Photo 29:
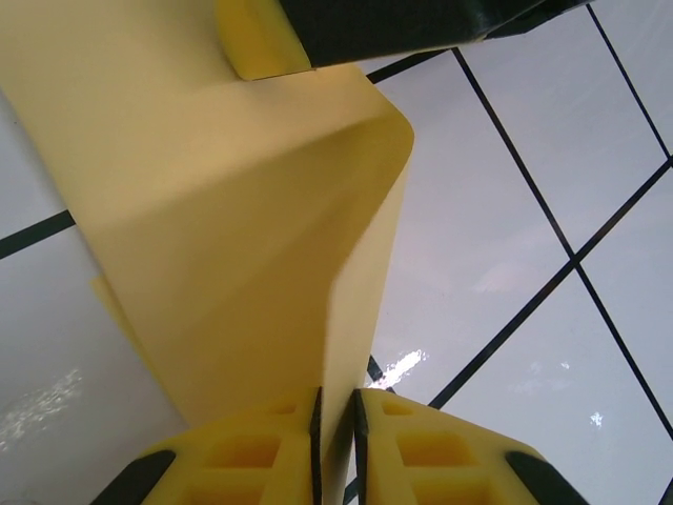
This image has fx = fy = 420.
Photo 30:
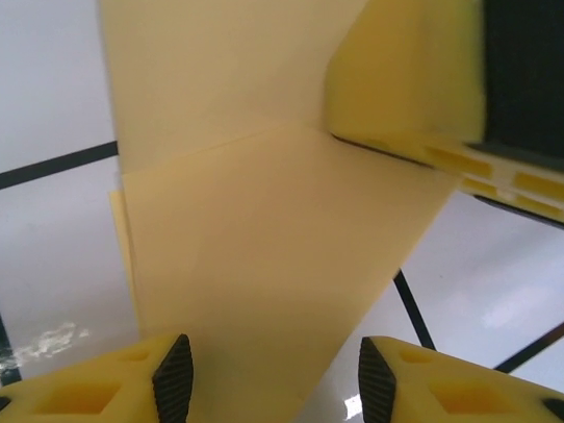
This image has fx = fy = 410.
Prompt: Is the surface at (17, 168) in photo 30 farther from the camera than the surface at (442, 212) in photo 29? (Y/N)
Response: N

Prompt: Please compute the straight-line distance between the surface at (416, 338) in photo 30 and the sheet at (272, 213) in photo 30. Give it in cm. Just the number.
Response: 6

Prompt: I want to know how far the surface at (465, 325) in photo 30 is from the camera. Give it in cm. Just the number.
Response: 13

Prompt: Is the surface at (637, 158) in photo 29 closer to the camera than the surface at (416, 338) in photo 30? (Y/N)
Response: N

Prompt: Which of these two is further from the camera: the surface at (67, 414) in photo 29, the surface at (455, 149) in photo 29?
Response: surface at (455, 149) in photo 29

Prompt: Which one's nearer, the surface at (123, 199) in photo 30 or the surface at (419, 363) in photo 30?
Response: surface at (419, 363) in photo 30

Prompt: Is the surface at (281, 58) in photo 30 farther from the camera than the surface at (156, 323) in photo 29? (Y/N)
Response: Y

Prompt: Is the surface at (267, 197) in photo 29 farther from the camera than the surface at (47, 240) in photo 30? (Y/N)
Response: Y

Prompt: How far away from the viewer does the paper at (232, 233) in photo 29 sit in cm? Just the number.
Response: 11

